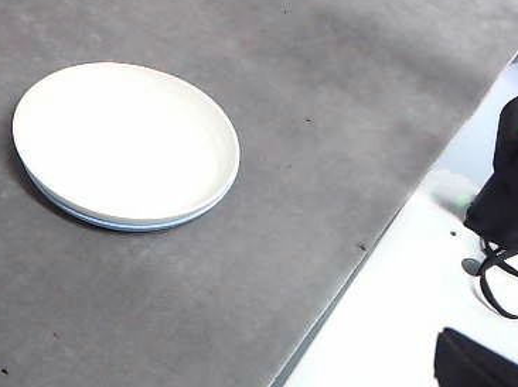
Can the hand, opened 100mm, get around the white plate at (125, 144)?
no

